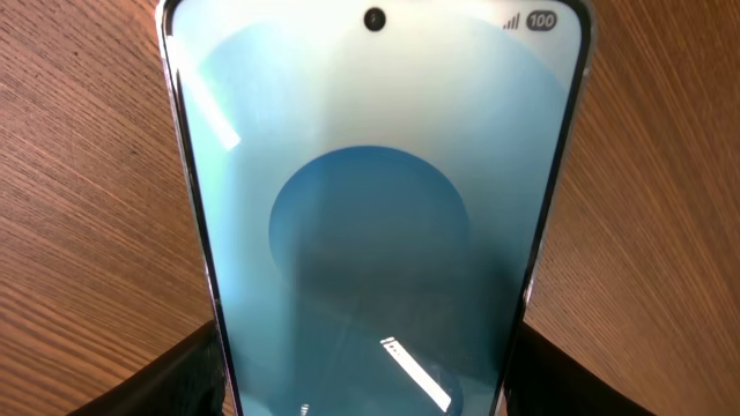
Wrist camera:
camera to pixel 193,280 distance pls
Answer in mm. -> It's roughly 181 mm from the lens.
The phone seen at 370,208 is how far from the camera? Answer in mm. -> The depth is 73 mm.
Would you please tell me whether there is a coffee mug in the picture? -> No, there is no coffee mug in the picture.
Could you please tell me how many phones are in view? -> There is one phone in view.
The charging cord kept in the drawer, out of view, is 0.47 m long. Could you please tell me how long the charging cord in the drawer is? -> 0.47 m
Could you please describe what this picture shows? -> A smartphone with a blue abstract wallpaper is held between two dark gripper fingers above a brown wood-grain surface.
